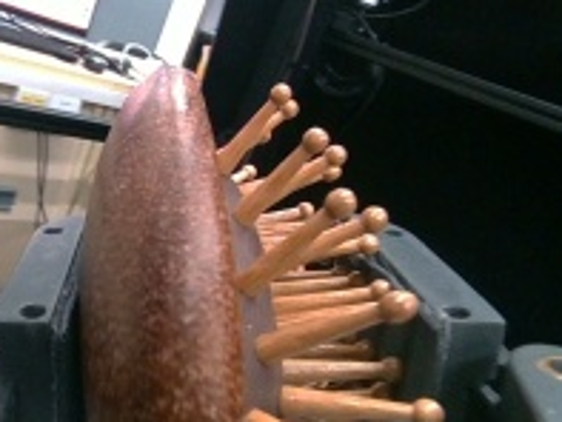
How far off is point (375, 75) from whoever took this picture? About 1.47 m.
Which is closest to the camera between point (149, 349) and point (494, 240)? Point (149, 349).
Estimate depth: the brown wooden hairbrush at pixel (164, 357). About 0.07 m.
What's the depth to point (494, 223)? About 1.29 m.
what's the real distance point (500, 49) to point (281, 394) About 1.30 m.
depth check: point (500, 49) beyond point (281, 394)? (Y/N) Y.
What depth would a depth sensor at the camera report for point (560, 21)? About 1.23 m.
